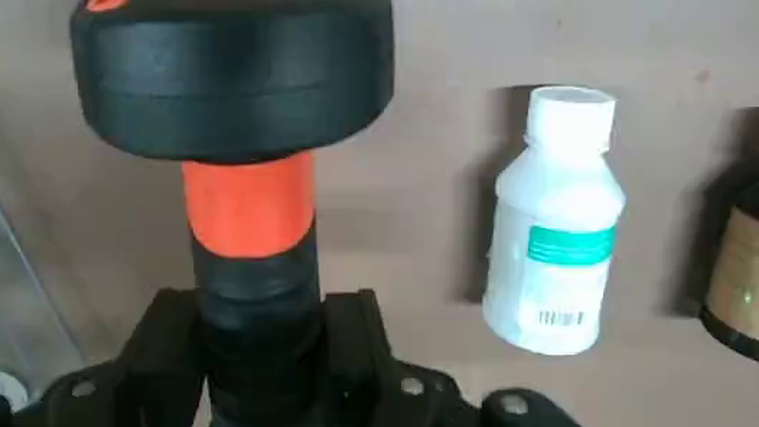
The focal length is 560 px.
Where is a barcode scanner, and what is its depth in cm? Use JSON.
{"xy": [233, 36], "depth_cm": 8.0}
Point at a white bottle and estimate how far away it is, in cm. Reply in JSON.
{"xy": [553, 222], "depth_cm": 20.1}
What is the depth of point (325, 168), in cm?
23.7
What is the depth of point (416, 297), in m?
0.258
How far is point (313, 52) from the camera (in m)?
0.083
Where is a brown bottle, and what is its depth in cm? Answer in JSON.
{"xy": [736, 279], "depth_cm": 22.6}
